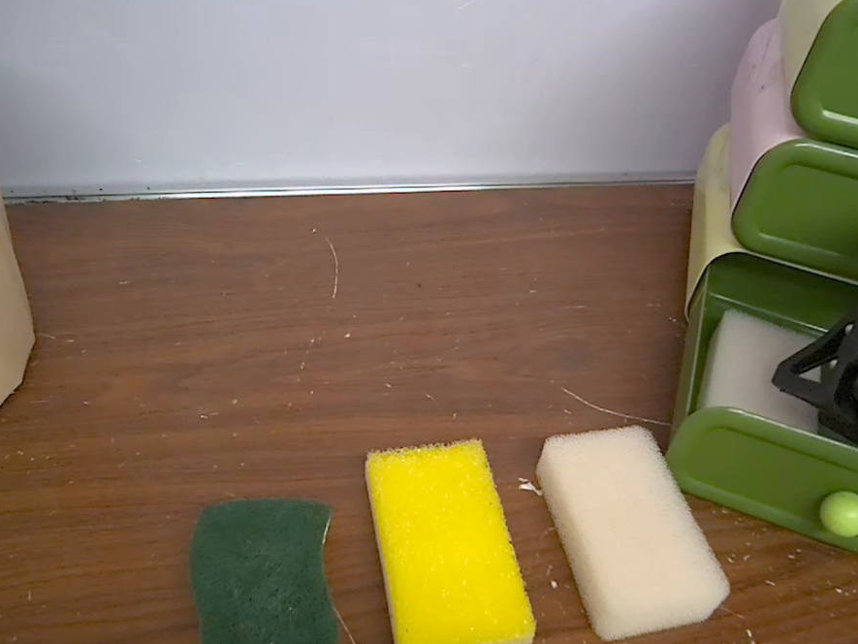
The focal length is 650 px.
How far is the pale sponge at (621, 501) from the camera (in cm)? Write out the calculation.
True span ≈ 11.2 cm
Edges: (596, 432), (668, 627)
Span in the image = √((668 - 596)² + (627 - 432)²) = 208 px
Depth = focal length · true span / span in the image = 650 · 11.2 / 208 = 35.0 cm
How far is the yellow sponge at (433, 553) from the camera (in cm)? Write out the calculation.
True span ≈ 6.8 cm
Edges: (382, 562), (509, 540)
Span in the image = √((509 - 382)² + (562 - 540)²) = 129 px
Depth = focal length · true span / span in the image = 650 · 6.8 / 129 = 34.3 cm
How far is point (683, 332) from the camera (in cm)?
50.6
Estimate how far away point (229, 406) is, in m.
0.412
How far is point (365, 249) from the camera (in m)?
0.523
